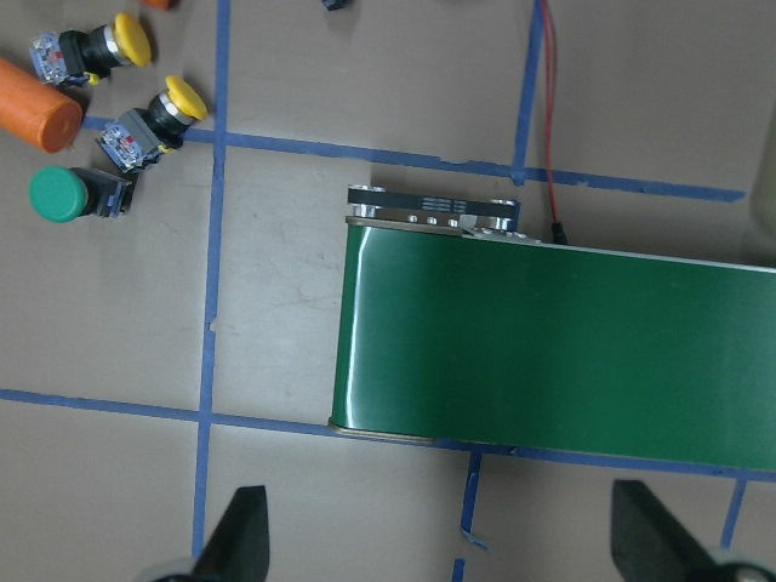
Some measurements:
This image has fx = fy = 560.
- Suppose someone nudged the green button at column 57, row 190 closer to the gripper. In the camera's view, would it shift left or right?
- right
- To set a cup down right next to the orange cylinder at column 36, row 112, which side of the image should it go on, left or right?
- left
